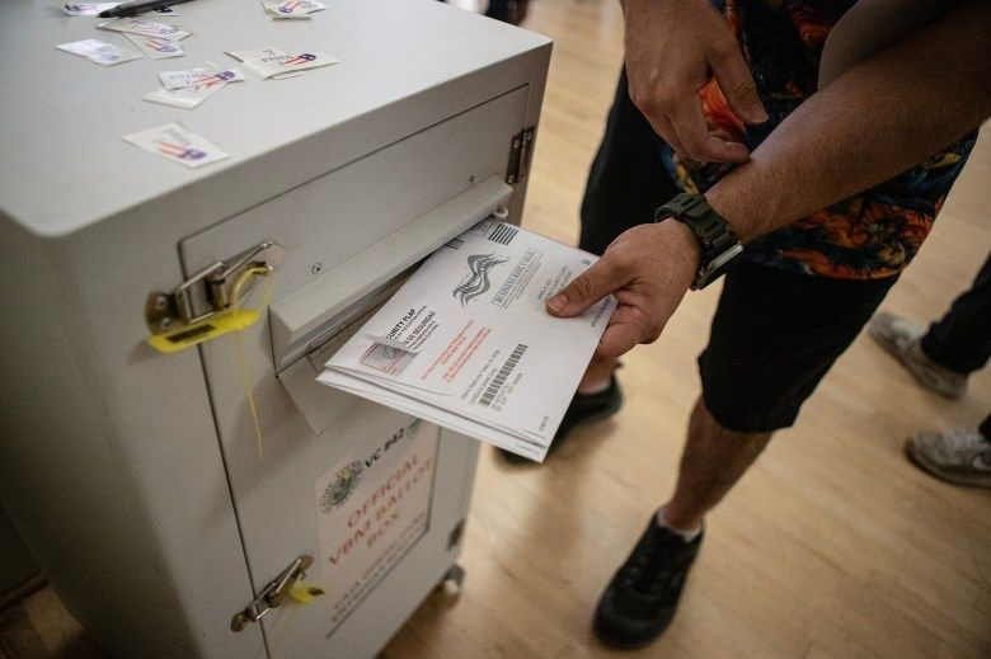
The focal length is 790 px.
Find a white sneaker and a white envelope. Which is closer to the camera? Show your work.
White sneaker: pixel (914, 354), depth ≈ 157.5 cm
White envelope: pixel (478, 339), depth ≈ 56.8 cm
Comparison: 56.8 < 157.5
Closer: white envelope
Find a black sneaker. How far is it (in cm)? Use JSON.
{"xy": [646, 589], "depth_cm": 106.1}
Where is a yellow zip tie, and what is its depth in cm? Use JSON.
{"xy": [240, 339], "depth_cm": 49.3}
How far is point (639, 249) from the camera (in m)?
0.625
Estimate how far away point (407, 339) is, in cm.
55.0
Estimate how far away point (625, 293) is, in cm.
61.8
